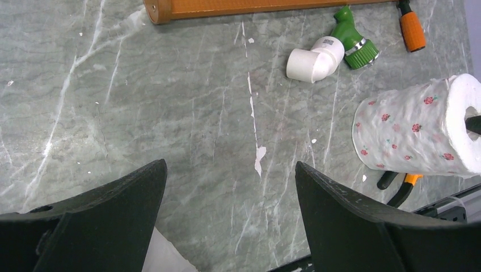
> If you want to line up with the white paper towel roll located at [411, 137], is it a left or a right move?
Right
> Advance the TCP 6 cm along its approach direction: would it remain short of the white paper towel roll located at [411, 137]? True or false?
True
